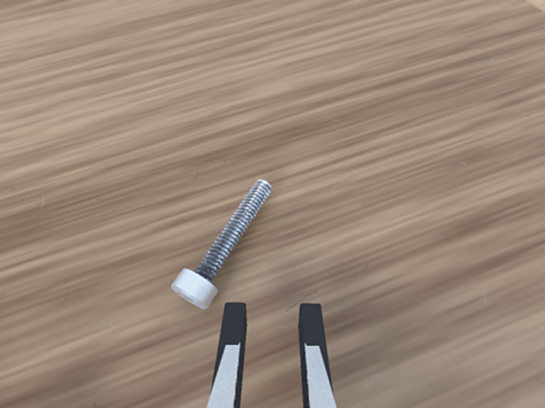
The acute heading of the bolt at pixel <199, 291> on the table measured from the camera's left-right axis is 61 deg.
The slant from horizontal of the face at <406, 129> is 0 deg.
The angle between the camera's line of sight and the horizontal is 57 deg.
